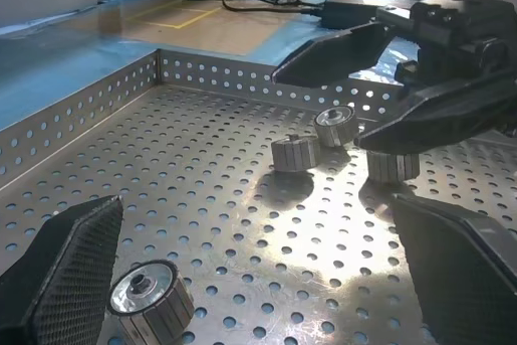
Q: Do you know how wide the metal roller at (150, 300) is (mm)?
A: Close to 32 mm.
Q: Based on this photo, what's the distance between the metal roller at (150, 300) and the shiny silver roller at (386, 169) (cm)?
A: My estimate is 20.0 cm.
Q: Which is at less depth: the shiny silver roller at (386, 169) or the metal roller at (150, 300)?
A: Pretty sure it's the metal roller.
